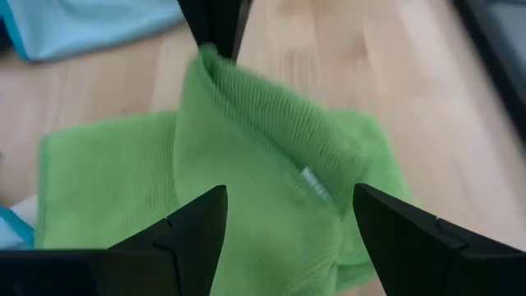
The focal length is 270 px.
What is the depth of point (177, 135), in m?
0.153
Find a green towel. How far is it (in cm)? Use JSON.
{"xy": [128, 167], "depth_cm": 16.5}
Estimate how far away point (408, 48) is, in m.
0.257
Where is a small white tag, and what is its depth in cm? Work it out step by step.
Location: (307, 173)
Opposite edges: (304, 169), (329, 200)
Size in the image = √((329 - 304)² + (200 - 169)²) = 40 px
Physical size ≈ 2.0 cm
Distance from the camera = focal length × physical size / size in the image = 270 × 2.0 / 40 = 13.5 cm
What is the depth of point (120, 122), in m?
0.172
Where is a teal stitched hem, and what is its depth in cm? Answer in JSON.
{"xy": [17, 37], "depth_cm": 19.7}
